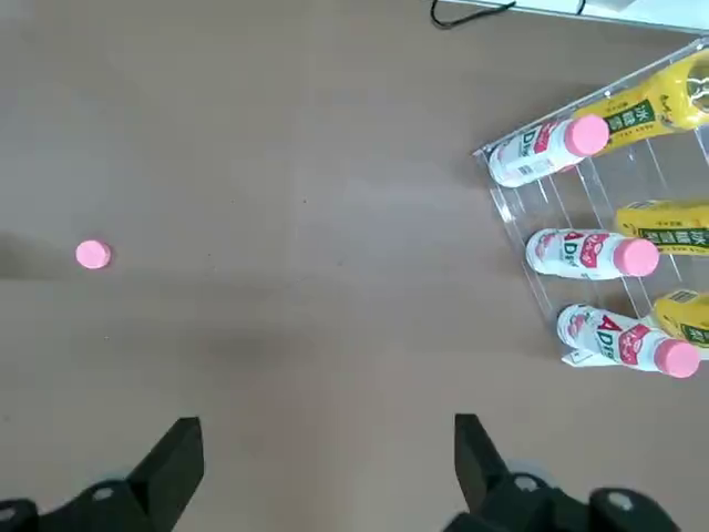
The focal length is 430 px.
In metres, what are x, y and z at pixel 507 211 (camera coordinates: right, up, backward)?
(0.223, 0.084, -0.630)

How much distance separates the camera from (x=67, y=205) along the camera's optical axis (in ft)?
1.913

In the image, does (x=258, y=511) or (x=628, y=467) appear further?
(x=628, y=467)

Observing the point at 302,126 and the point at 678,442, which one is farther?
the point at 678,442

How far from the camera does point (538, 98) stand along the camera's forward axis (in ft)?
2.046

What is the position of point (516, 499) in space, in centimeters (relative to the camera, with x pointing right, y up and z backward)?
(3.4, -4.9, -9.1)

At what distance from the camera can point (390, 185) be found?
616 millimetres

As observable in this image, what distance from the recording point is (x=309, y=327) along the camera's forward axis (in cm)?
62.2

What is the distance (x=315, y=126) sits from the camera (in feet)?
1.973

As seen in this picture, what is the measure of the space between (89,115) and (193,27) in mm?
186

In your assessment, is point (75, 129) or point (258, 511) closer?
point (75, 129)

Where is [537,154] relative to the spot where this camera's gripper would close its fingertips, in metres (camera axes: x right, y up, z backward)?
(0.217, 0.185, -0.334)

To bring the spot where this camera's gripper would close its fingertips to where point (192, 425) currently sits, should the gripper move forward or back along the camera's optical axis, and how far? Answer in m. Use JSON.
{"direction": "back", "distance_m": 0.019}

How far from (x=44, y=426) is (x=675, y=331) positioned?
0.850 metres

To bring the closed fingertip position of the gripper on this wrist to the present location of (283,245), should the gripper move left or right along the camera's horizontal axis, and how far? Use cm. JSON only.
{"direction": "left", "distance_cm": 9.5}

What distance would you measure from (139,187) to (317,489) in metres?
0.508

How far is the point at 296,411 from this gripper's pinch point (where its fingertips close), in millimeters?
506

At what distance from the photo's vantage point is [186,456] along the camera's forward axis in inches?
4.95

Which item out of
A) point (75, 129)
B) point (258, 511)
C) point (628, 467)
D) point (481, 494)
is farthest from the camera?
point (628, 467)

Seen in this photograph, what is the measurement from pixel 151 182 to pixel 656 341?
2.163 feet

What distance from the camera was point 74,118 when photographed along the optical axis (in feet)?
1.887

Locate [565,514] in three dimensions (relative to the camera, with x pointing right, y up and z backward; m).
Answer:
(0.046, -0.054, -0.093)

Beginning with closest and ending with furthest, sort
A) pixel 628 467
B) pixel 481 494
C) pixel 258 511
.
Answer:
pixel 481 494 < pixel 258 511 < pixel 628 467

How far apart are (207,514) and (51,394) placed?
284mm

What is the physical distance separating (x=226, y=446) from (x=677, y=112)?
0.669 m

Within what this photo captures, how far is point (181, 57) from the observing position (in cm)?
58.0

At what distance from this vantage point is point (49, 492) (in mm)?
610
